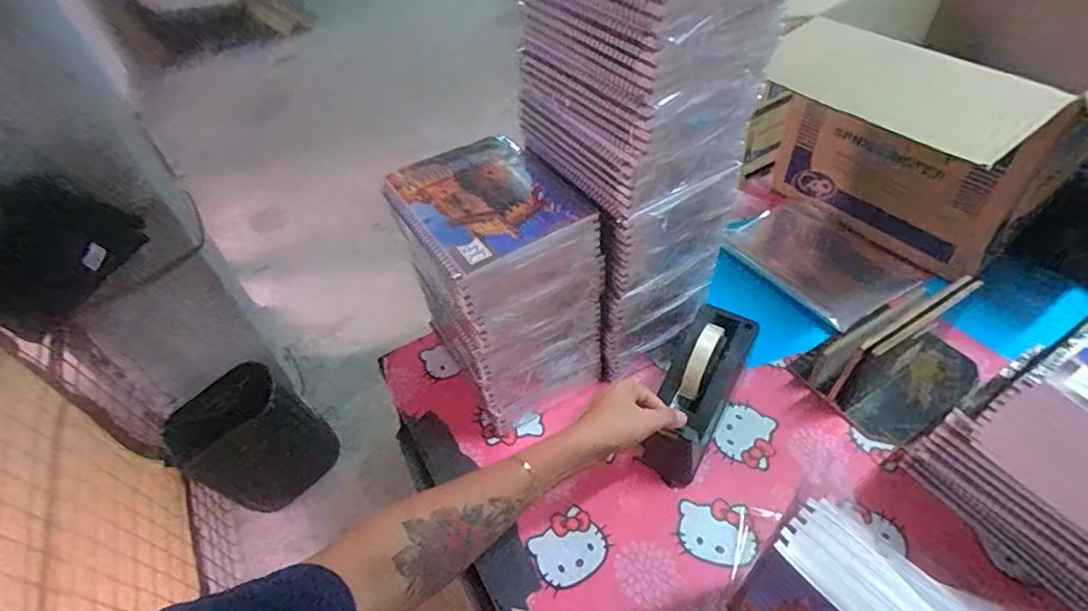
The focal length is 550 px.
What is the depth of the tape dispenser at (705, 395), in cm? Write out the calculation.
Edge pixels: (734, 313), (659, 477)
True span ≈ 21.6 cm
Span in pixels = √((734 - 659)² + (477 - 313)²) = 180 px
Depth = focal length · true span / span in pixels = 550 · 21.6 / 180 = 66.0 cm
